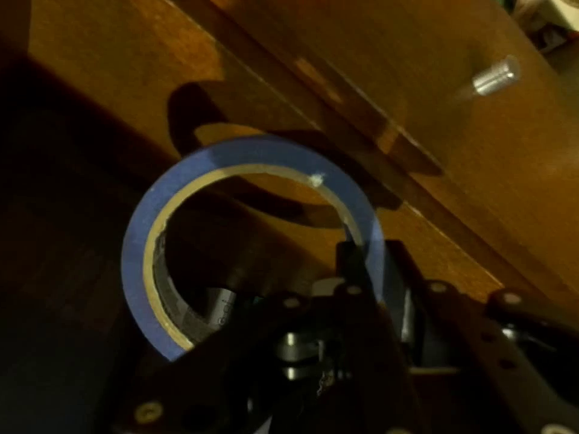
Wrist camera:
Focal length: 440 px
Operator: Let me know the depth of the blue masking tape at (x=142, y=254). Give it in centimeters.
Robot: 17.1 cm from the camera.
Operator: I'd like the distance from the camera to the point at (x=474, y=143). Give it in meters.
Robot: Maybe 0.191 m.
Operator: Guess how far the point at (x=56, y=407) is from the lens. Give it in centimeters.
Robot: Around 40.8 cm.
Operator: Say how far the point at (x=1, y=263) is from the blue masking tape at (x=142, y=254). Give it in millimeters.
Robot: The distance is about 312 mm.
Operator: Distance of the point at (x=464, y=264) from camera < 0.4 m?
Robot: yes
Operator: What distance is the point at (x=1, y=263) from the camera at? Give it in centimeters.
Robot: It's 40.4 cm away.
